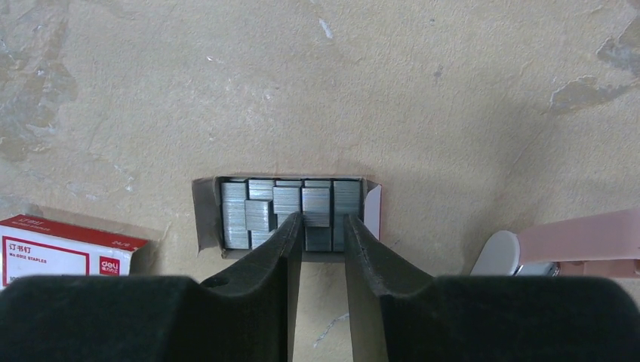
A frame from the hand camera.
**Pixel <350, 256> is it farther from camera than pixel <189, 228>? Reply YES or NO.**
NO

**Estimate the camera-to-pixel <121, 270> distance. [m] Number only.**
0.155

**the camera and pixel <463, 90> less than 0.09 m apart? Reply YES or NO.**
NO

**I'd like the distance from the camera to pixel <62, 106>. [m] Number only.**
0.156

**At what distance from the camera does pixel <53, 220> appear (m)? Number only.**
0.168

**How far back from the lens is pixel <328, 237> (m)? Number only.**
0.155

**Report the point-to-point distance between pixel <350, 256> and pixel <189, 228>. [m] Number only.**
0.094

